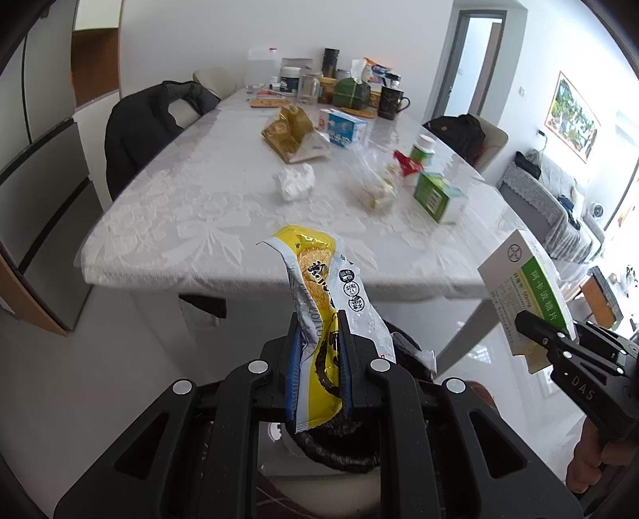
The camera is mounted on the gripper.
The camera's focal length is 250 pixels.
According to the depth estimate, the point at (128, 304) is 83.8 centimetres from the camera.
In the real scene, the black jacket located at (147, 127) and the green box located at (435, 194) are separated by 56.6 centimetres, point to point.
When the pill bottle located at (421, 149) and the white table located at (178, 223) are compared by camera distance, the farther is the pill bottle.
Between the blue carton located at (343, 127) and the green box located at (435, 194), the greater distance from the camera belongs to the blue carton.
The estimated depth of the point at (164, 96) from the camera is 39.5 centimetres.
